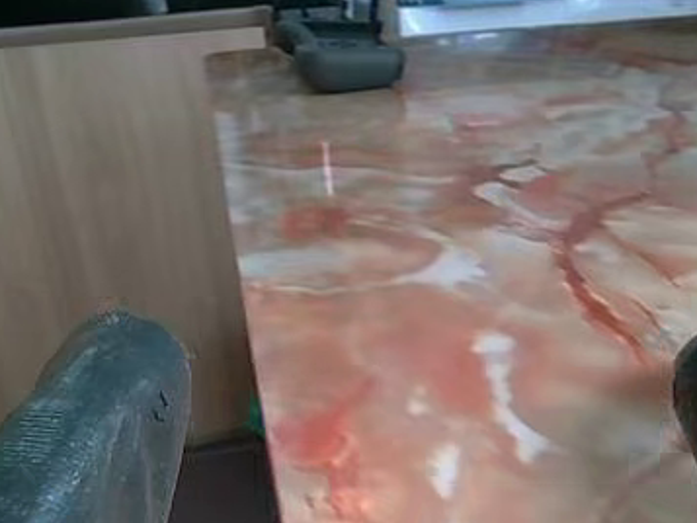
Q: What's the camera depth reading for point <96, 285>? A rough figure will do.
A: ~120 centimeters.
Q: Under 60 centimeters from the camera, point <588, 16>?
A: Nope.
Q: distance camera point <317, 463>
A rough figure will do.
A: ~24 centimeters.
